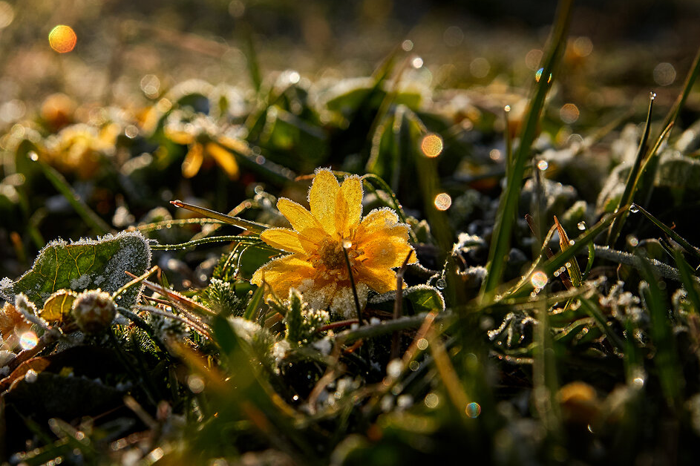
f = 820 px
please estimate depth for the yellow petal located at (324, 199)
~15.1 centimetres
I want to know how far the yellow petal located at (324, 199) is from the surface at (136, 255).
~3.8 centimetres
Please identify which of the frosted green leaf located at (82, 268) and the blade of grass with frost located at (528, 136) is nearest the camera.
the blade of grass with frost
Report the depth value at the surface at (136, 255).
~15.9 centimetres
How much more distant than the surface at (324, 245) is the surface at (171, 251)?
~4.6 centimetres
